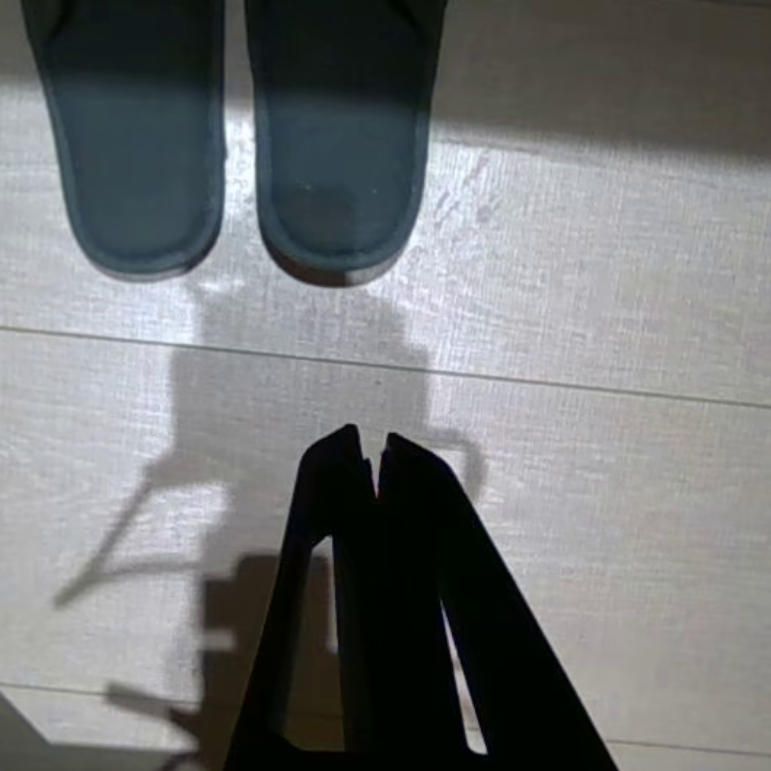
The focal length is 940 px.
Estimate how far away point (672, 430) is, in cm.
49.7
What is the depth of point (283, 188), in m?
0.452
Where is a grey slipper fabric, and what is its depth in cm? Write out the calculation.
Position in the image: (124, 24)
Edge pixels: (52, 124), (222, 122)
Size in pixels = √((222 - 52)² + (124 - 122)²) = 170 px
Physical size ≈ 8.3 cm
Distance = focal length · physical size / size in pixels = 940 · 8.3 / 170 = 45.9 cm
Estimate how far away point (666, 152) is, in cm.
47.1
